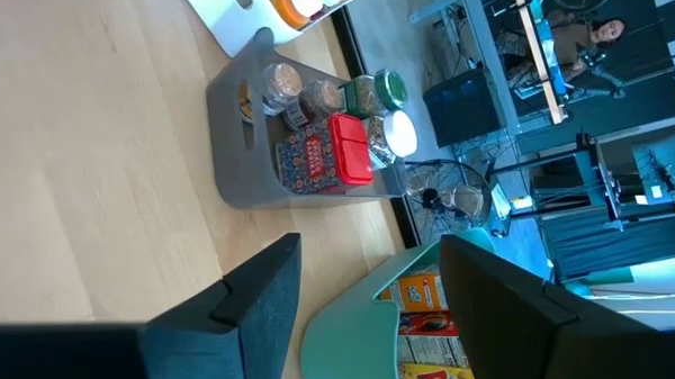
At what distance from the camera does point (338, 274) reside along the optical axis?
0.410 metres

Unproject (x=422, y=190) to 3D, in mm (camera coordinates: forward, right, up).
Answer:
(1822, 423, -5)

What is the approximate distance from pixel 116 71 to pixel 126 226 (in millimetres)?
118

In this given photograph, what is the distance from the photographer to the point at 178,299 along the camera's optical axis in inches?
10.62

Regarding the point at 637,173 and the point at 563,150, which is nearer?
the point at 637,173

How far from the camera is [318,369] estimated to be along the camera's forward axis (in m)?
0.316

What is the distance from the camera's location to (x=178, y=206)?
11.29 inches

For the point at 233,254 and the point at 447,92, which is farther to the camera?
the point at 447,92

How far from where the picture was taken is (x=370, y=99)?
376mm

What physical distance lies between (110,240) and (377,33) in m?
2.518

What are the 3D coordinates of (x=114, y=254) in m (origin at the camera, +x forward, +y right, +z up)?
(0.245, -0.150, -0.044)

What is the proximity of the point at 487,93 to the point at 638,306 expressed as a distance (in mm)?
3066

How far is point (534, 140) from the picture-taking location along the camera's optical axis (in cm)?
330.9

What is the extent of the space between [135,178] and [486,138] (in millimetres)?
2953

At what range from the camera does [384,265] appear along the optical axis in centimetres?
43.7

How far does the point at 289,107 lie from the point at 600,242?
4.671 m

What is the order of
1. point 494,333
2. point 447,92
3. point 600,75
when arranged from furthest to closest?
point 600,75 → point 447,92 → point 494,333

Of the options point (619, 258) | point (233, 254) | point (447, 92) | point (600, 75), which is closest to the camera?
point (233, 254)

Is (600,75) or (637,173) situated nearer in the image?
(637,173)

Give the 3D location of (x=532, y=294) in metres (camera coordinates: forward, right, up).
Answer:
(0.068, 0.037, -0.020)

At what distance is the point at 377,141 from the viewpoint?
1.188ft

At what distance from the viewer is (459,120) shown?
2.750 meters

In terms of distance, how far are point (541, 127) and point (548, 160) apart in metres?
0.366
